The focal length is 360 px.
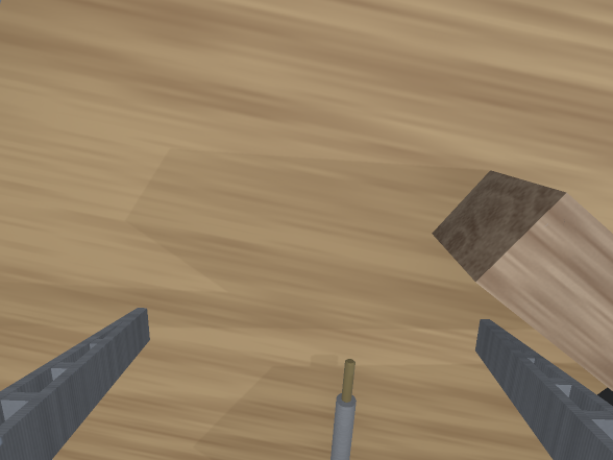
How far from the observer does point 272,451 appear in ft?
0.507

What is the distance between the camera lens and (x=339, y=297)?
0.132m

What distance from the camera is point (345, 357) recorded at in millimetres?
139

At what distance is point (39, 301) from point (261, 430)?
102 millimetres

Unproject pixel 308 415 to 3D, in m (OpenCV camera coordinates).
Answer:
(0.001, 0.077, 0.148)

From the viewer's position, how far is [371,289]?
0.130 m

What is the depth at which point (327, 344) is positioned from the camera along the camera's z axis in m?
0.138

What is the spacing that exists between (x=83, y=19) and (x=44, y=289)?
0.315 ft

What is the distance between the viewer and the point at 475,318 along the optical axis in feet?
0.428

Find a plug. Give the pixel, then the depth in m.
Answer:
(343,424), 0.138 m

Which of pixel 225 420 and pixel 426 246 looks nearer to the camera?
pixel 426 246

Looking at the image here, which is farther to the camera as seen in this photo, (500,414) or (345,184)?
(500,414)

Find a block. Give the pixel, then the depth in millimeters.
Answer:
(559, 276), 82 millimeters

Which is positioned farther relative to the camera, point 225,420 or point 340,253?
point 225,420

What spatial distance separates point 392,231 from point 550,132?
0.188 feet

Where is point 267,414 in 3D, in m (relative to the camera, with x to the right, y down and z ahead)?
(-0.016, 0.077, 0.149)

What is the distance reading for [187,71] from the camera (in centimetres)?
11.4

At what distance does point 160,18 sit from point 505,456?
20.6 cm

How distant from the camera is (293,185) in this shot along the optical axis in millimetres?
122
